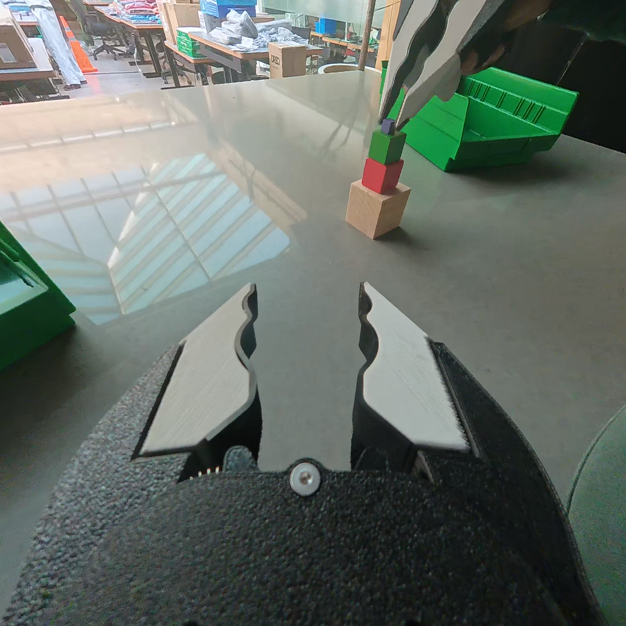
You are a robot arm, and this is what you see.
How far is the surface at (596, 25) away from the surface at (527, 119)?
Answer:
26.8 centimeters
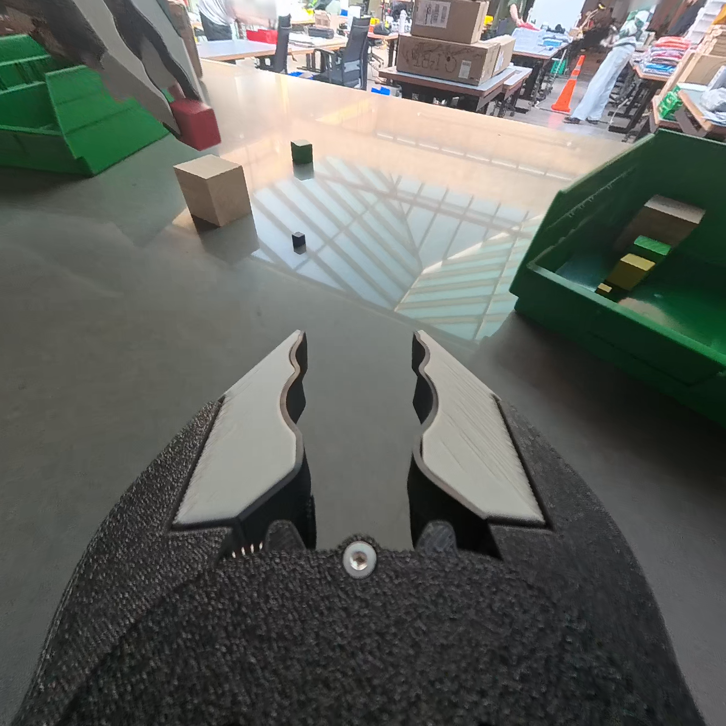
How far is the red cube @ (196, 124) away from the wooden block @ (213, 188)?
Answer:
5.5 centimeters
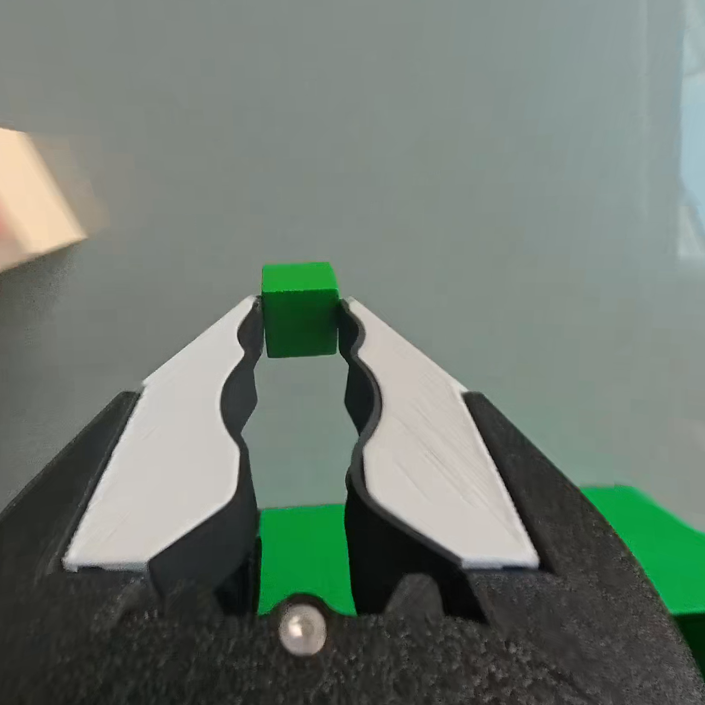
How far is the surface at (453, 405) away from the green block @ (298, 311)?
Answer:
6.7 centimeters
